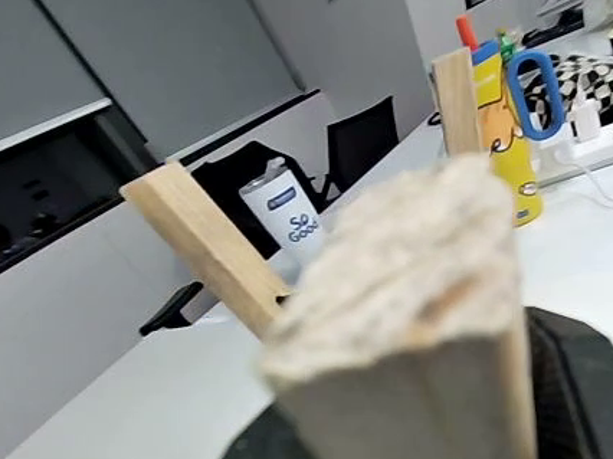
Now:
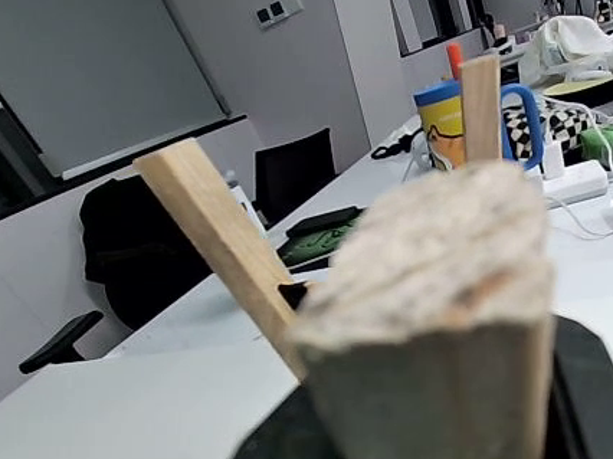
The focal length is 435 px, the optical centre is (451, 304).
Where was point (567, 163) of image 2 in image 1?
[605, 122]
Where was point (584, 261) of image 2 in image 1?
[600, 231]
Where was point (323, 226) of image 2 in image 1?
hidden
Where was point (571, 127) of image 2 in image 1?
out of view
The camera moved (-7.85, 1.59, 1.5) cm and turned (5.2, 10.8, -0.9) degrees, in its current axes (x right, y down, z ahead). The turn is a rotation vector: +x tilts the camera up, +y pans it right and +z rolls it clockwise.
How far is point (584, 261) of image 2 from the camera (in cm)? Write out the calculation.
Match in image 1: (600, 231)
Lens distortion: small
With the camera's turn undone = (600, 231) rotated by (-5.2, -10.8, 0.9) degrees = (513, 275)
Disparity in x = 513 - 584 = -71 px
Pixels from centre = 513 - 451 = 62 px
Depth = (focal length * move right - pixels from centre * move ahead) / disparity = (435 * (-7.85) - 62 * 1.5) / (-71) = (-3414.75 - 93) / (-71) = -3507.75 / (-71) = 49.4 cm
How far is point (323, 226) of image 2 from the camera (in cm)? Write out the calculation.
Match in image 1: hidden, so can't triangulate
Depth by eye ≈ 91.3 cm
